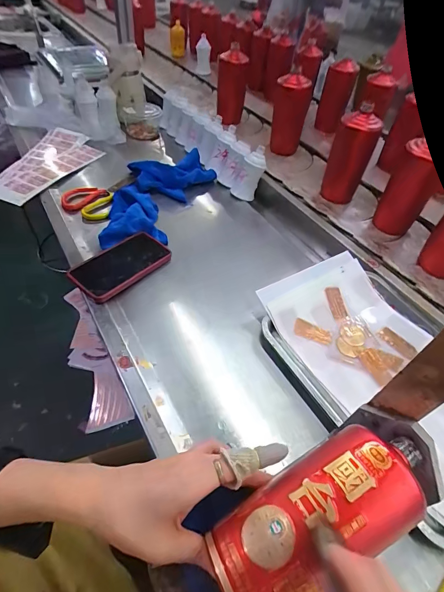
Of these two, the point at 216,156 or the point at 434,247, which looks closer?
the point at 434,247

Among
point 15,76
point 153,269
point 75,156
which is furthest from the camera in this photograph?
point 15,76

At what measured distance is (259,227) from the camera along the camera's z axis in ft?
2.40

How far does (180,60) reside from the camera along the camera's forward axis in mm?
1768

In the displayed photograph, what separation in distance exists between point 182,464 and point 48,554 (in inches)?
7.97

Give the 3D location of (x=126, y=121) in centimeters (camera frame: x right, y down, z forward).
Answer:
(-28.6, -52.4, 97.9)

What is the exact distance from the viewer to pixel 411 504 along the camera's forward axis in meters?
0.26

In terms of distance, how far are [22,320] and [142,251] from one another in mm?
1123

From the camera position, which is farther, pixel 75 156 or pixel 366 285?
pixel 75 156

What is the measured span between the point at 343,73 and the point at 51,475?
119.6cm

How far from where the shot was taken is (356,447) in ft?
0.90

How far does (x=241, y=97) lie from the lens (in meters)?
1.04

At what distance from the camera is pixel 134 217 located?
62.8 cm

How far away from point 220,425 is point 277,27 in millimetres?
1735

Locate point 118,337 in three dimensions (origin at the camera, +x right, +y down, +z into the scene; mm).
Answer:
(-150, 61, 475)

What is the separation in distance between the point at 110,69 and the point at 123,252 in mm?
733

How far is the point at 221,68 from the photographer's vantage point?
0.94 m

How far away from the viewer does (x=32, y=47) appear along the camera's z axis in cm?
110.6

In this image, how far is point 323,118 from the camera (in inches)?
41.96

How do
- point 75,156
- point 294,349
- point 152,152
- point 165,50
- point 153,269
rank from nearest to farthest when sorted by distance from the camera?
1. point 294,349
2. point 153,269
3. point 75,156
4. point 152,152
5. point 165,50

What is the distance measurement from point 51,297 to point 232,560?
139.1 centimetres

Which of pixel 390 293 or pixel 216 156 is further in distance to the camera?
pixel 216 156

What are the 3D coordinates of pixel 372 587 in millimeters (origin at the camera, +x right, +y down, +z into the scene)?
(81, 157, 175)
